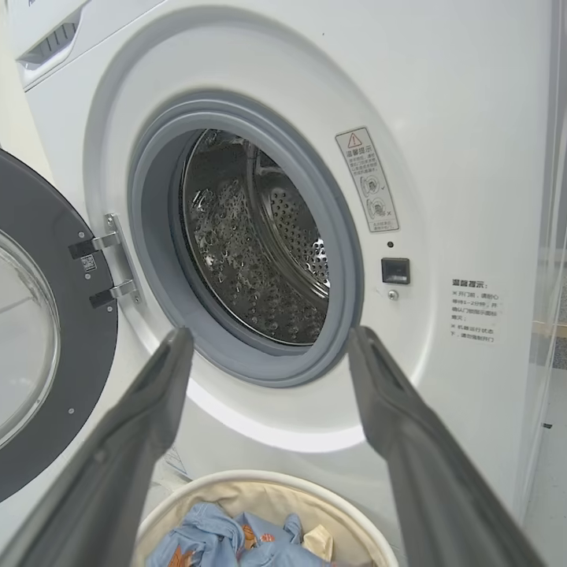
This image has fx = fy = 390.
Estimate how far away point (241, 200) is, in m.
0.775
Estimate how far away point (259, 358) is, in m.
0.523
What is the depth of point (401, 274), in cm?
31.3
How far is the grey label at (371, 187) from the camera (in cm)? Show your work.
Real size ≈ 8.2 cm
Opposite edges: (350, 130), (387, 230)
Size in pixels = sqrt((387 - 350)^2 + (230 - 130)^2) = 107 px
Distance = focal length * real size / size in pixels = 390 * 8.2 / 107 = 29.9 cm
